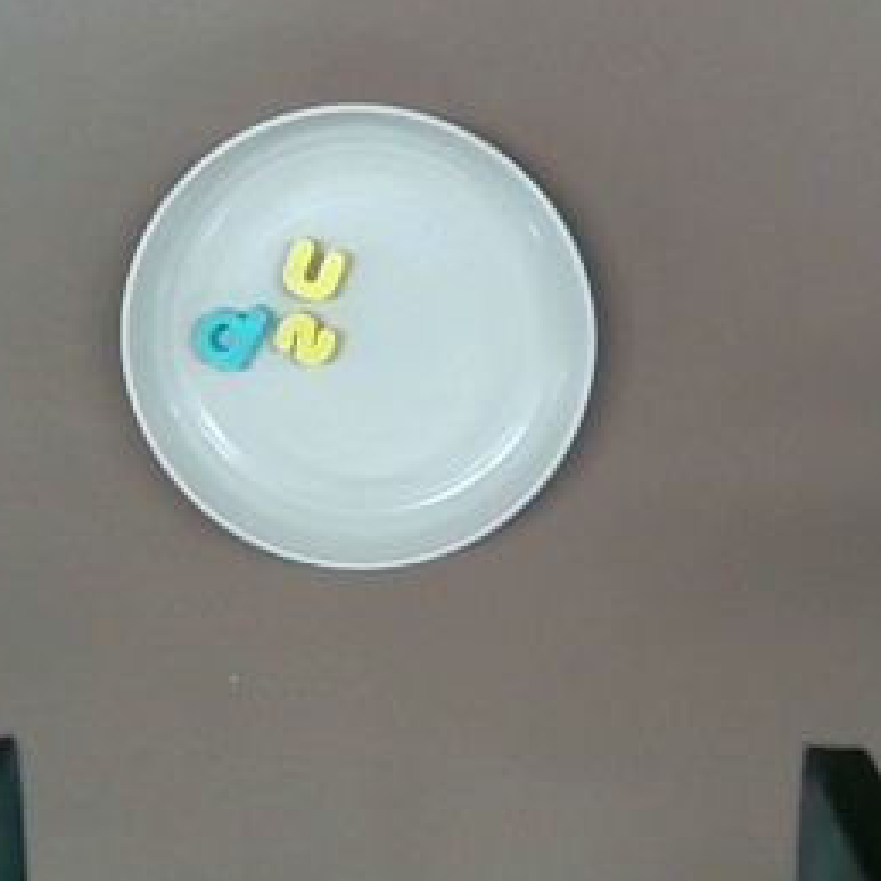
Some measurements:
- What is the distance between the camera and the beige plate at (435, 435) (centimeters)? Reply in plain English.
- In camera coordinates, the beige plate at (435, 435) has a depth of 57.9 centimeters.
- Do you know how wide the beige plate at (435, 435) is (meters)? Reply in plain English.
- From the image, the width of the beige plate at (435, 435) is estimated at 0.199 meters.
